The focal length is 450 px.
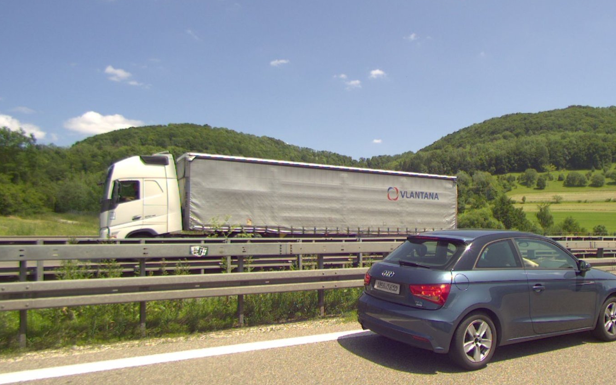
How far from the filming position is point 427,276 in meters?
4.27

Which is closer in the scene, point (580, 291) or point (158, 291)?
point (580, 291)

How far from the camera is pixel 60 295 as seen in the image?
5566 millimetres

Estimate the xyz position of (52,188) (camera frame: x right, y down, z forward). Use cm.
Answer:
(-3329, -36, 6330)

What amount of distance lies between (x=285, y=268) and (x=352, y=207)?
12832mm

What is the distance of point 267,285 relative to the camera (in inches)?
260

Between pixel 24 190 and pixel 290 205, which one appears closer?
pixel 290 205

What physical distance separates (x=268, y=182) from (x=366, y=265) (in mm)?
14603

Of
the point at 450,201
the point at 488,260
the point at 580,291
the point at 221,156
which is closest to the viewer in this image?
the point at 488,260

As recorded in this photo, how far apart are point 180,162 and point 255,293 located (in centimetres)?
1161

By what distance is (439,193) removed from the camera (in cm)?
2274

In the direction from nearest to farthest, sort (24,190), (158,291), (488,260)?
(488,260) → (158,291) → (24,190)

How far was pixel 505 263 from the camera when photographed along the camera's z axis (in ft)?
15.7

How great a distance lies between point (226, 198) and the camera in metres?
18.4

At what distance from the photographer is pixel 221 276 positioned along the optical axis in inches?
250

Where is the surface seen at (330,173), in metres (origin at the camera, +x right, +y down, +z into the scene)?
(1.06, -0.83, 20.21)

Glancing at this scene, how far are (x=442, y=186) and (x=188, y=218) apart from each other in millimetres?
12708

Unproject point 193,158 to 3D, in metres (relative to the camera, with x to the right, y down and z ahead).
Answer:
(-4.37, -1.23, 17.98)

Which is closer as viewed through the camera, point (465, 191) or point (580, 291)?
point (580, 291)

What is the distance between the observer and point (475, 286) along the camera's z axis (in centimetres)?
443

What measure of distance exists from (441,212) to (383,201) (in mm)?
3681

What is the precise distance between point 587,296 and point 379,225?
16.0 m

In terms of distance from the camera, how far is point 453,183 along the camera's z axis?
76.1ft
